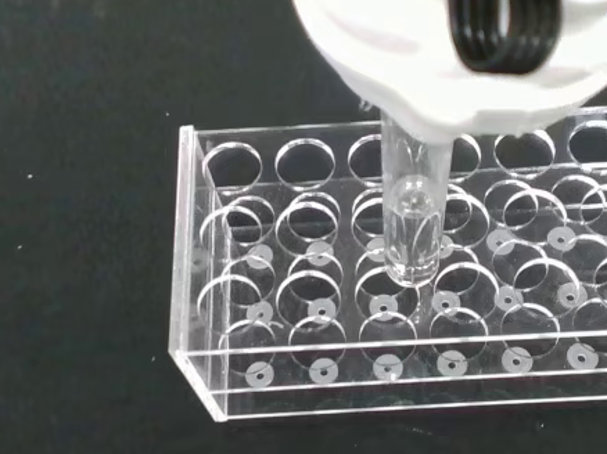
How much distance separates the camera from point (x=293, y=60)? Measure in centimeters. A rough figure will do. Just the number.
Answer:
39
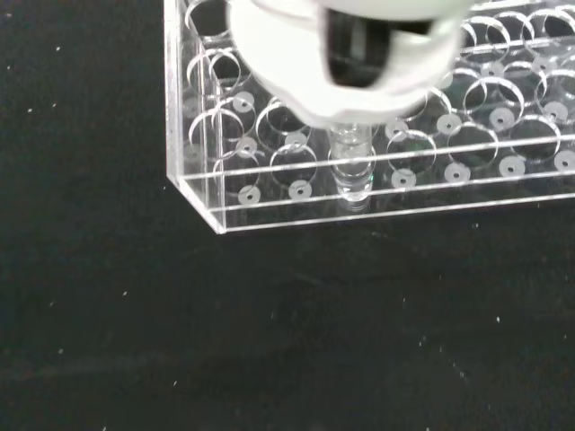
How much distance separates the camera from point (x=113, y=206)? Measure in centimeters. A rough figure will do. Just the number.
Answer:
26
